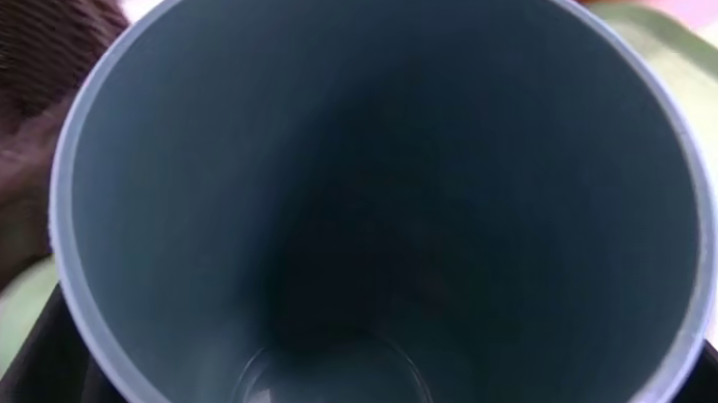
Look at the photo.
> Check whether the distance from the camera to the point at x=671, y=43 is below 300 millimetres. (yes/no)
no
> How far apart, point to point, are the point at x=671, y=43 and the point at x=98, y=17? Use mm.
approx. 311 millimetres
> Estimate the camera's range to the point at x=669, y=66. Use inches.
approx. 15.2 inches
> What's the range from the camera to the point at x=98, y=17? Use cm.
approx. 23.3 centimetres
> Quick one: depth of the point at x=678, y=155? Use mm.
approx. 84 millimetres
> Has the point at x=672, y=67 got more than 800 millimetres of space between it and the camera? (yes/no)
no
